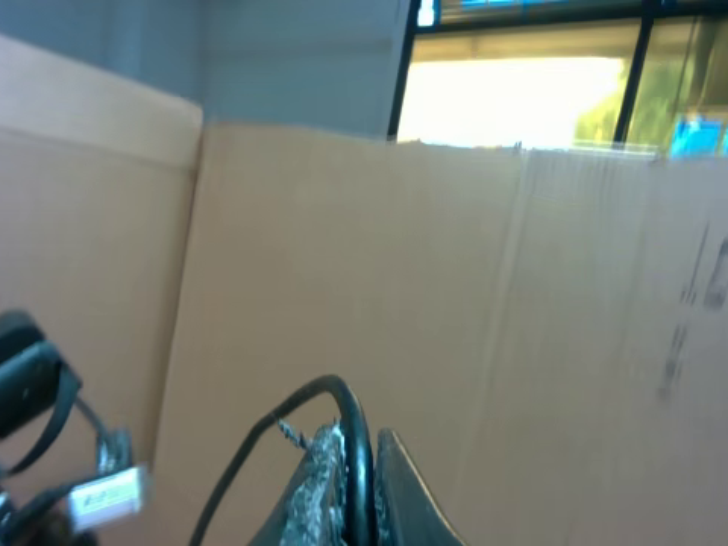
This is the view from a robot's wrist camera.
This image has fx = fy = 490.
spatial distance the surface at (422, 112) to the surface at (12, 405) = 268.3 centimeters
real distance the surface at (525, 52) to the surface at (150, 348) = 226.2 centimeters
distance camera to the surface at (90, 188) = 92.4 centimeters
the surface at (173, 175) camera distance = 103.7 centimeters
